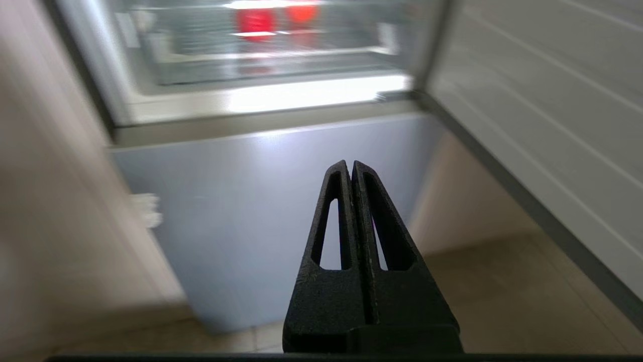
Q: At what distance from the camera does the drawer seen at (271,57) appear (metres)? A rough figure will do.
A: 0.56
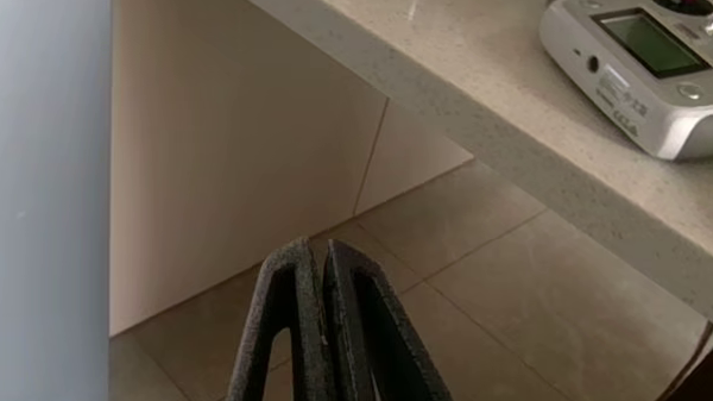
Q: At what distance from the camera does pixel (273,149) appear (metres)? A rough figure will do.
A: 1.24
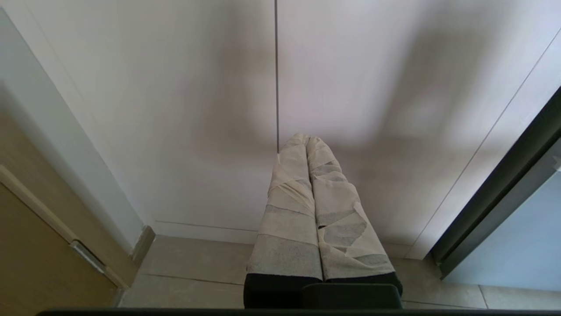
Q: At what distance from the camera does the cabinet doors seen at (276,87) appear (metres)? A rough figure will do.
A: 0.56
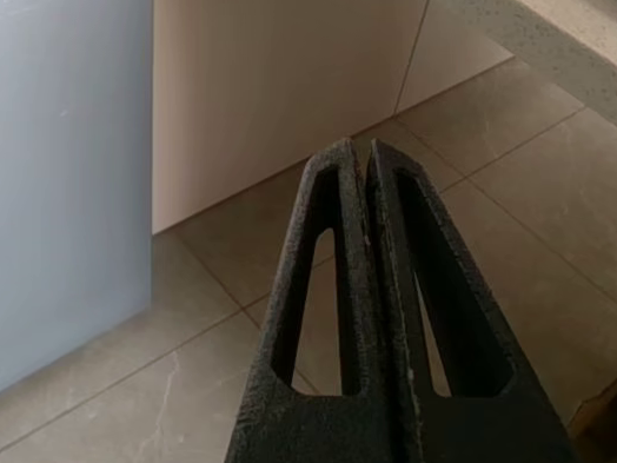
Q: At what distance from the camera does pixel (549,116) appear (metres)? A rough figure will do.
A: 1.78
